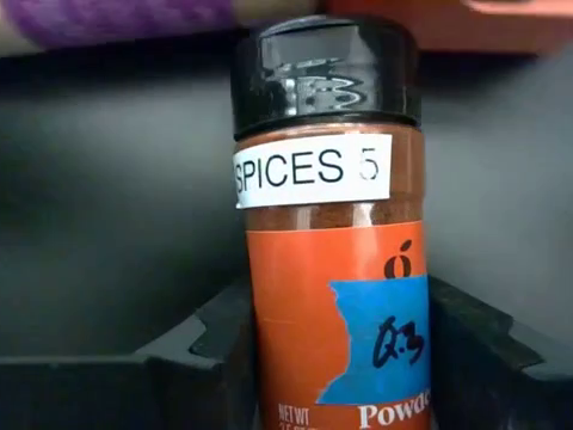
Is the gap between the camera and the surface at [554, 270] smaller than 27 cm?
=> yes
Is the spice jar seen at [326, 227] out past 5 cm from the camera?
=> yes
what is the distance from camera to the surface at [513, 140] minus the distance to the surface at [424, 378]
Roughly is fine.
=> about 5 cm
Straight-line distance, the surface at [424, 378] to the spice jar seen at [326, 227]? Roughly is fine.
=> about 4 cm
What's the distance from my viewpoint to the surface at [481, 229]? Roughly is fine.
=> about 12 cm
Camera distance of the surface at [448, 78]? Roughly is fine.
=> about 12 cm
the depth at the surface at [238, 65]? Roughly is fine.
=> about 8 cm
